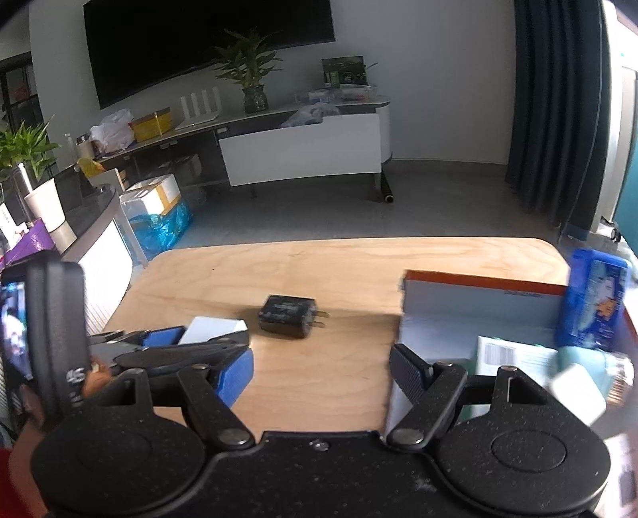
Along its longest axis, how long is the black charger at 287,315?
[A] 1 in
[B] 2 in
-> B
When you look at this photo, can you tell me which of the two, the low white counter at 107,255 or the white barcoded carton at 503,354, is positioned farther away from the camera that took it?
[A] the white barcoded carton
[B] the low white counter
-> B
So how far is the orange-rimmed box at 479,307 from the low white counter at 107,255?
[A] 27 in
[B] 13 in
-> A
How much distance separates the camera from the black charger at 287,315?
[A] 5 in
[B] 10 in
-> B
Find the depth of the orange-rimmed box at 479,307.
[A] 9 in
[B] 19 in
[C] 4 in
[D] 41 in
-> A
